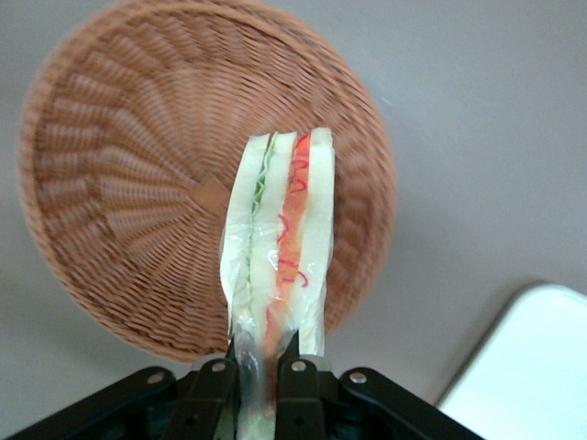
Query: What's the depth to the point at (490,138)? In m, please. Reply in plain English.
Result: From where the picture was taken, the point at (490,138) is about 0.296 m away.
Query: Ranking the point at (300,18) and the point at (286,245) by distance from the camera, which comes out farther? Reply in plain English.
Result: Given the point at (300,18) and the point at (286,245), the farther one from the lens is the point at (300,18).
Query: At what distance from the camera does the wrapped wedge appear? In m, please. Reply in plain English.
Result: From where the picture was taken, the wrapped wedge is about 0.156 m away.
